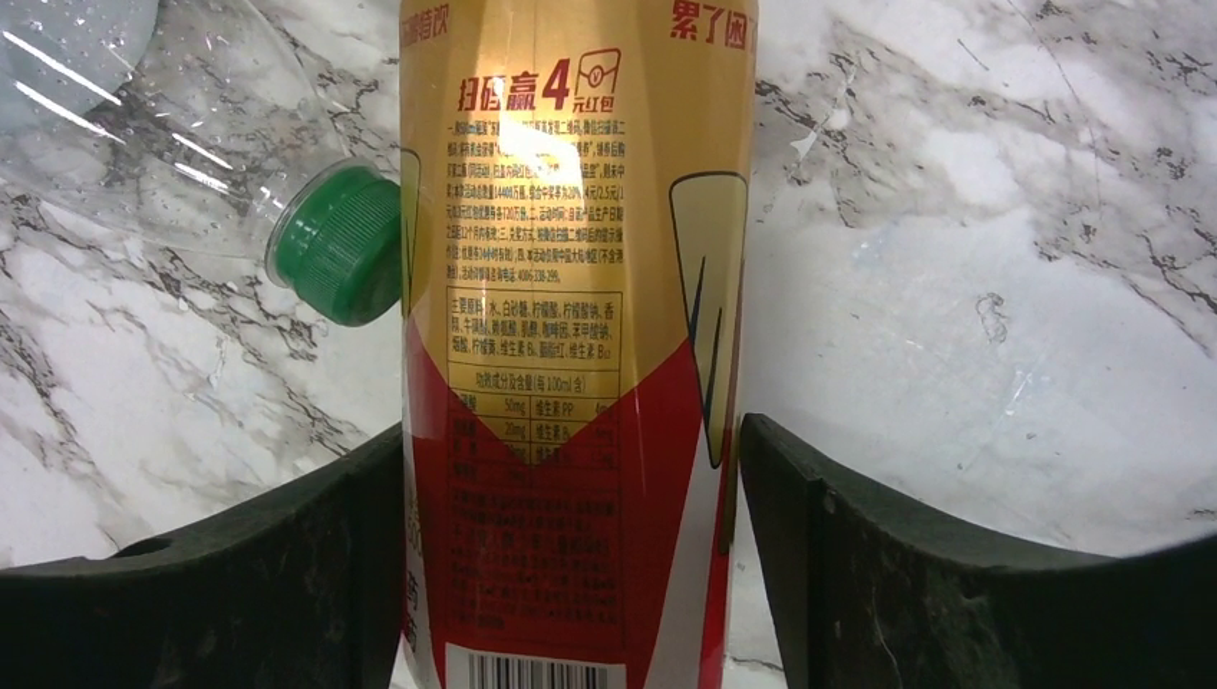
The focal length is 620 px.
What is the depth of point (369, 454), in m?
0.114
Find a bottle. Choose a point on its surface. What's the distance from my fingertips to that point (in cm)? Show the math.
Where the fingertips would meet: at (584, 425), depth ≈ 14.9 cm
Bottle: at (576, 99), depth ≈ 9.0 cm
Ahead = object depth − fingertip depth = 9.0 − 14.9 = -5.9 cm
Right of the fingertips ≈ 0.1 cm
Down from the fingertips ≈ -5.5 cm
Total distance = √(ahead² + right² + down²) = √((-5.9)² + 0.1² + (-5.5)²) = 8.1 cm
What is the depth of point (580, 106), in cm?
9.0
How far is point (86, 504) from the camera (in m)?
0.198
